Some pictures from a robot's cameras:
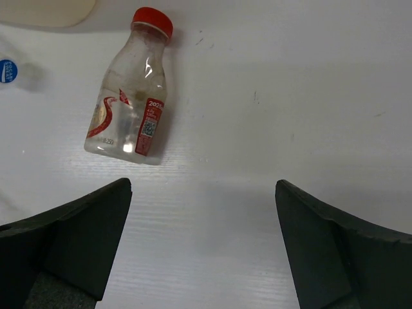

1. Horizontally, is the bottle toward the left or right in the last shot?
left
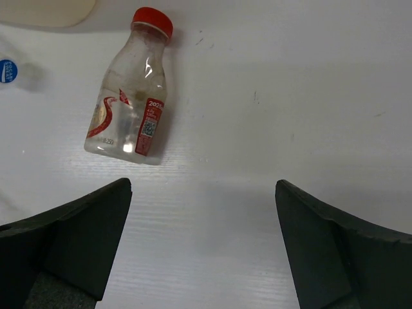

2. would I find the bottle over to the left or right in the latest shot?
left
